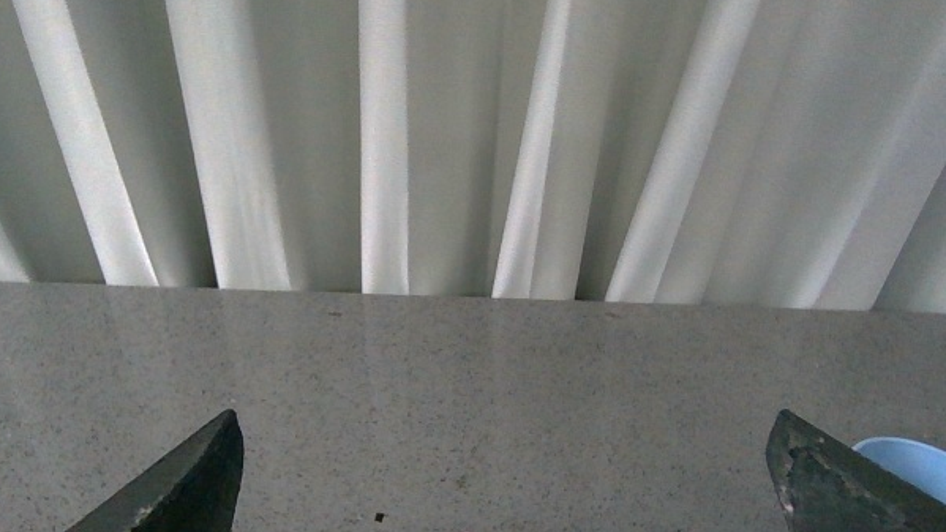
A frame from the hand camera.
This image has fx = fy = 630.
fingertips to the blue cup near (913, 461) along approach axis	17.2 centimetres
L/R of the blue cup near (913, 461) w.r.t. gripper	right
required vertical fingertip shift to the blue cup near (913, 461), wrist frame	down 17.5 centimetres
